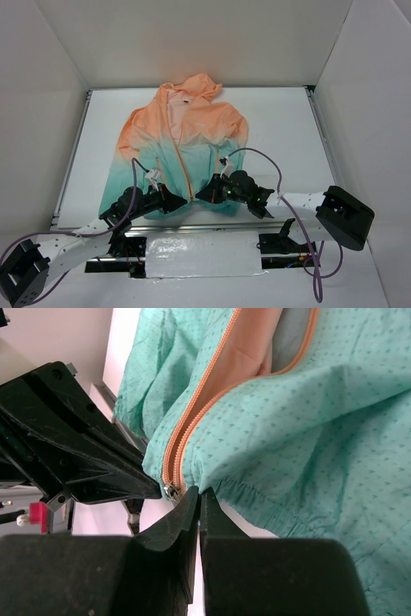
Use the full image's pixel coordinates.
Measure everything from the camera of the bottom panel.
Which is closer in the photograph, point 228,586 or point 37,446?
point 228,586

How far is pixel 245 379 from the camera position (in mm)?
169

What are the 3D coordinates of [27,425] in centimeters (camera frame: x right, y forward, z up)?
(-12.1, 16.4, 2.3)

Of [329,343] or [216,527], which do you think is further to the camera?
[329,343]

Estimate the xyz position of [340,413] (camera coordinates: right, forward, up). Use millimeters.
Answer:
(74, 143, 27)

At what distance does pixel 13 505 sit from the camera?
47.97 inches

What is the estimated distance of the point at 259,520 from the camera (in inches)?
6.51

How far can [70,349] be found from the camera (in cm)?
56.5

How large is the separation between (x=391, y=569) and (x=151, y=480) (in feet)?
0.494

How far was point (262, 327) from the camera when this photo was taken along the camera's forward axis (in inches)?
6.53

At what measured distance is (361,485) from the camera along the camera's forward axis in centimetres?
14.2

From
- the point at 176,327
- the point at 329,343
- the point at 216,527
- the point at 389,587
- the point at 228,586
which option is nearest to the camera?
the point at 228,586

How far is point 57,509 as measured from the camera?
0.204 metres

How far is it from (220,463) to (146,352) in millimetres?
277

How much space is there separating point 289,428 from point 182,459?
6.3cm

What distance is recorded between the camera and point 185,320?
28.3cm

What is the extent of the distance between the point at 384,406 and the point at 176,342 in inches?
8.82

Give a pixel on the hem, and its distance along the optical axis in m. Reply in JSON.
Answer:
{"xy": [257, 494], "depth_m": 0.155}
